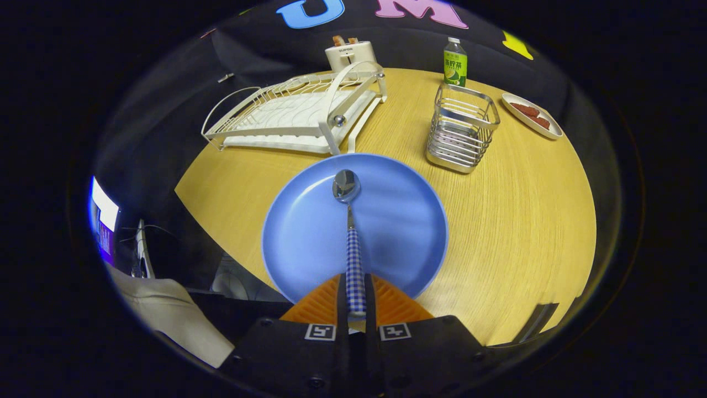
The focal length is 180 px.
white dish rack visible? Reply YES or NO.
YES.
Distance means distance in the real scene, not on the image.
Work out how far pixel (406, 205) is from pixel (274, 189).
194 millimetres.
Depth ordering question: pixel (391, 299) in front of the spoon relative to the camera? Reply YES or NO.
YES.
